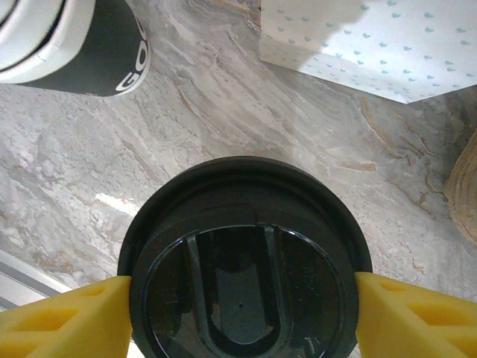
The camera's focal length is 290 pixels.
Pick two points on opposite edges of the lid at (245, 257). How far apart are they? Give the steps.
Actual size ≈ 8.4 cm
Endpoints: (120, 257), (369, 257)
Size in the image = 369 - 120 = 249 px
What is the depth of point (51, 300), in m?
0.075
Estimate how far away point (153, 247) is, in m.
0.083
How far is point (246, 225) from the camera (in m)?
0.079
